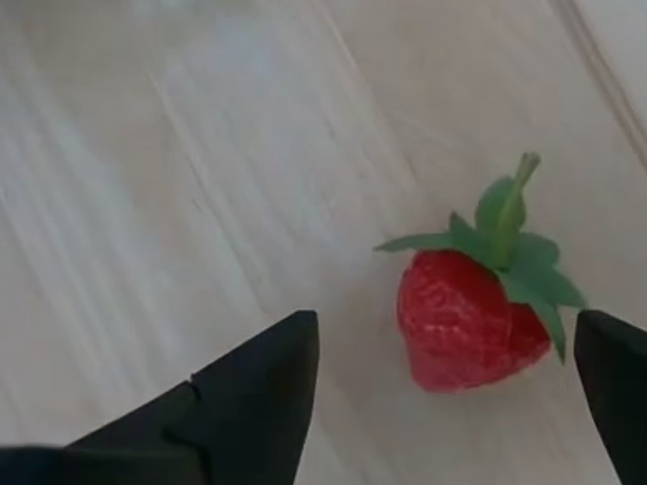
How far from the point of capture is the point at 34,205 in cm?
14.1

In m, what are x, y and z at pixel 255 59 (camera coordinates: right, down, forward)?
(-0.015, -0.043, 0.131)

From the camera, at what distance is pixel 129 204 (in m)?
0.136

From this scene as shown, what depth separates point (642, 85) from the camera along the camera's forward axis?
11.0 centimetres

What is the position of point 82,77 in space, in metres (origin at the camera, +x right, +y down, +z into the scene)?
(-0.058, -0.040, 0.140)

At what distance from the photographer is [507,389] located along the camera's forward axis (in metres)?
0.114

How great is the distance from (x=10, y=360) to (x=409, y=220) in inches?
3.97

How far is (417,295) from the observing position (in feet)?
0.320

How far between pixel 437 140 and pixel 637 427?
0.232 feet

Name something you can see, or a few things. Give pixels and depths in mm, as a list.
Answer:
- strawberry (474, 310): 92 mm

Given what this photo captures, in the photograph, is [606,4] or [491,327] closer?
[491,327]

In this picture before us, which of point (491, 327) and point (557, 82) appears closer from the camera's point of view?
point (491, 327)

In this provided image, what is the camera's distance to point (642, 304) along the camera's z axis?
10.8 centimetres

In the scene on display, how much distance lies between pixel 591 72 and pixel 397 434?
91mm

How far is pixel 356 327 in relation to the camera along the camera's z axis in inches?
4.80

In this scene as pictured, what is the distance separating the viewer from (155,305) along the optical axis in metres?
0.133

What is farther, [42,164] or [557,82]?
[42,164]

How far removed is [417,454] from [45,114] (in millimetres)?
120
